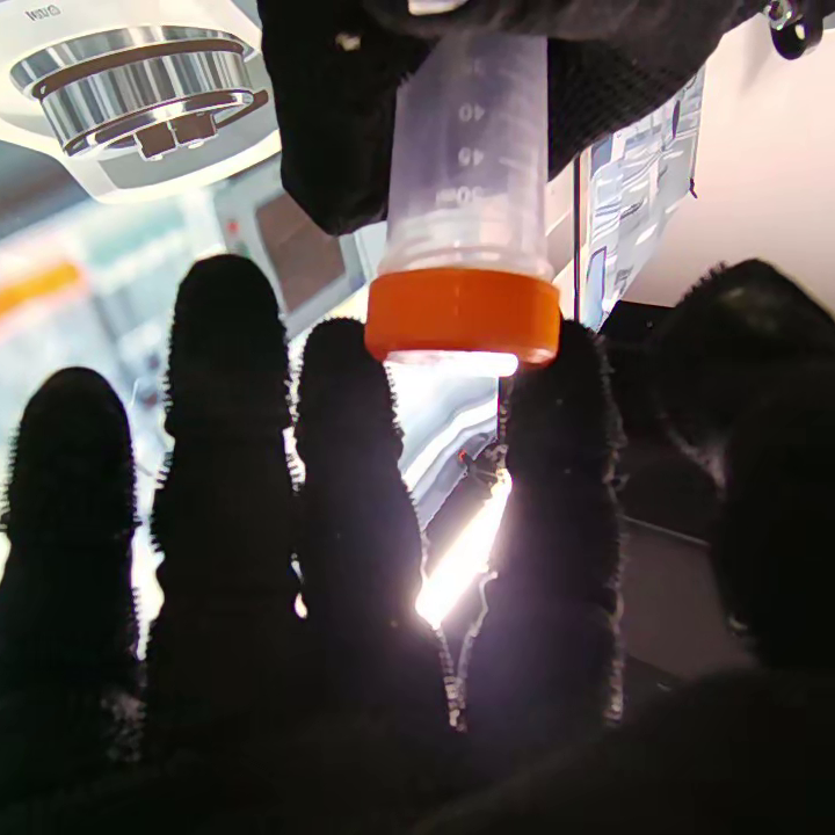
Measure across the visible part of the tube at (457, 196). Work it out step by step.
Actual size ≈ 2.7 cm
Opposite edges: (390, 195), (545, 198)
Apparent size = √((545 - 390)² + (198 - 195)²) = 155 px
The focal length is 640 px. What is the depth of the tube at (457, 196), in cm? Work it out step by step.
Depth = focal length × actual size / apparent size = 640 × 2.7 / 155 = 11.1 cm
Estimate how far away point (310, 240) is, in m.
0.961
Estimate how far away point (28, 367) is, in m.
0.620
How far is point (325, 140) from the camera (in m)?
0.113
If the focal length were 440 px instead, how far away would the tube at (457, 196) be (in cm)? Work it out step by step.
Depth = focal length × actual size / apparent size = 440 × 2.7 / 155 = 7.7 cm
